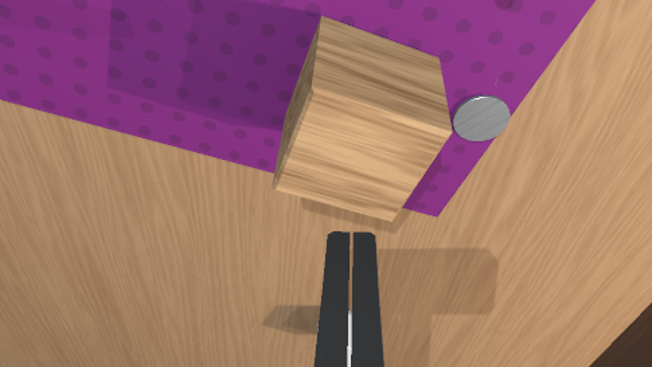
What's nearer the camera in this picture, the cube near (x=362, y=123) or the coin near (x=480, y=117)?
That's the cube.

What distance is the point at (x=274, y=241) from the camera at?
That's 30.4cm.

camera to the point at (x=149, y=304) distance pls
36.2cm or so.

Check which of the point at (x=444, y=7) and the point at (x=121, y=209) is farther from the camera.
That would be the point at (x=121, y=209).

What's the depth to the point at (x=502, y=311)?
It's 34.4cm away.

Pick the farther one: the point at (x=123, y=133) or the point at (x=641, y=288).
Farther: the point at (x=641, y=288)

